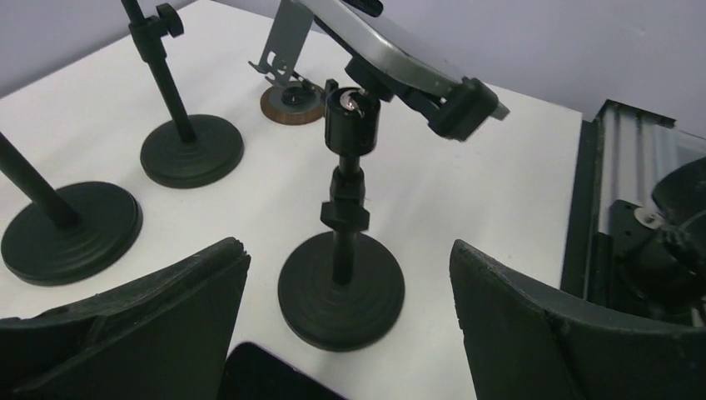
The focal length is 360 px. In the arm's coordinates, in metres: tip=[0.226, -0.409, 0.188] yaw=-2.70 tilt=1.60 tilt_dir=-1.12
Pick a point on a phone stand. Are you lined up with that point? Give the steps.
Phone stand: at (72, 232)
Spot straight below the gripper: (340, 372)
Offset right in the picture ~ -0.255 m
Offset up in the picture ~ 0.107 m
Picture right, in the arm's axes = (cos(yaw), sin(yaw)) = (cos(-2.70), sin(-2.70)) = (-0.904, -0.427)
Picture up, in the arm's axes = (-sin(yaw), cos(yaw)) = (0.427, -0.904)
Move = offset right * picture right + offset up * picture up = -0.255 * (-0.904, -0.427) + 0.107 * (0.427, -0.904) = (0.276, 0.012) m
Target = tip + move = (0.226, -0.409) + (0.276, 0.012) = (0.502, -0.397) m
Distance to move = sqrt(0.276**2 + 0.012**2) = 0.276 m
Lined up (within 0.02 m)? 0.276 >= 0.02, so no
